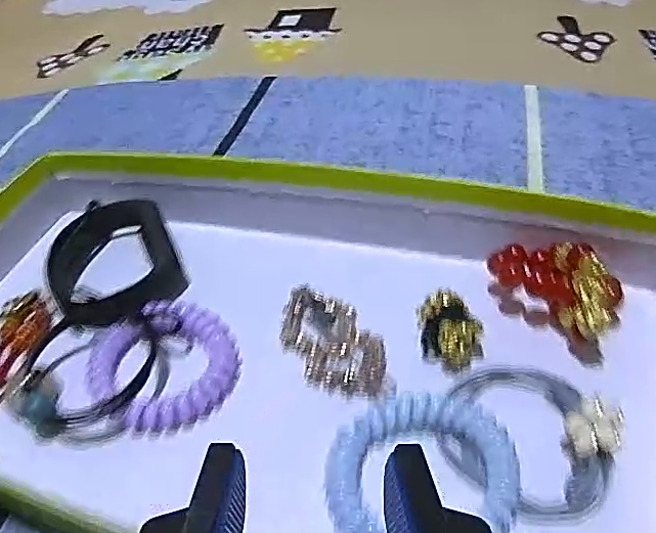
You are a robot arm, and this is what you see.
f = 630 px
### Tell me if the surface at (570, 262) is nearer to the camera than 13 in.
yes

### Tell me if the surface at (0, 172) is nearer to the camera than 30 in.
yes

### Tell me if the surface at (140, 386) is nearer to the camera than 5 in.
no

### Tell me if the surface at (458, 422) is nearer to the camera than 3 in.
no

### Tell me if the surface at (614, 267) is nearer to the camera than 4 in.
no

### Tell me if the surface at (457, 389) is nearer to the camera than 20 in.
yes

